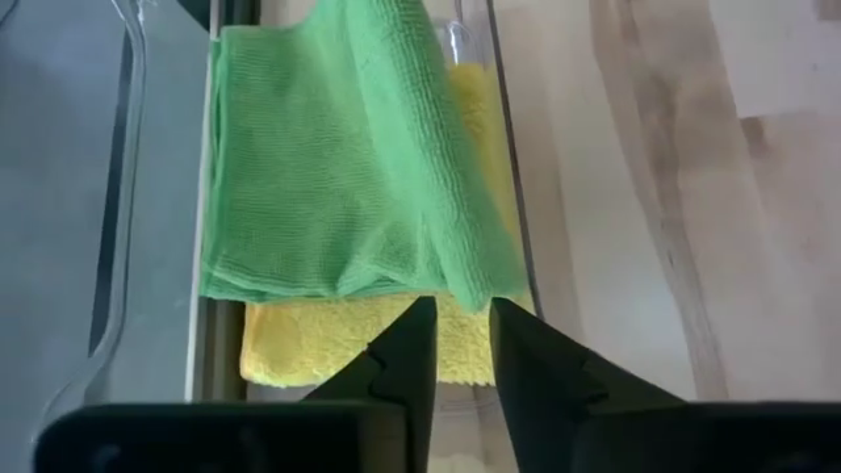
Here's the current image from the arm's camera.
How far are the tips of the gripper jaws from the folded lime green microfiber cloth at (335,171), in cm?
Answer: 13.6 centimetres
